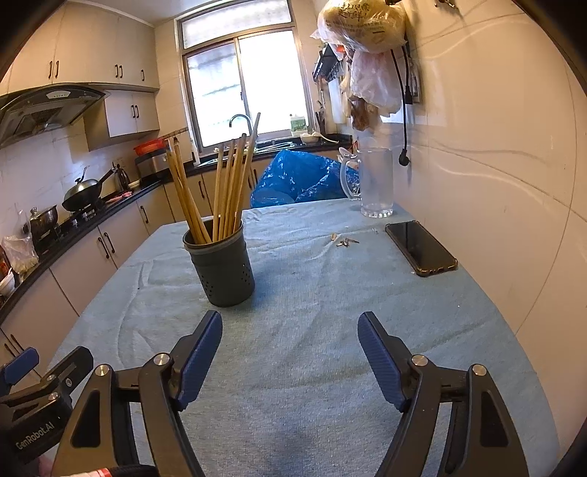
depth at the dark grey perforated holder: 26.8cm
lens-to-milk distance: milk not found
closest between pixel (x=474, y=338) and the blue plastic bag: pixel (x=474, y=338)
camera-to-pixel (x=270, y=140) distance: 182.0cm
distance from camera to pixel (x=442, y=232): 50.0cm
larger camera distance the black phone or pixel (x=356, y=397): the black phone
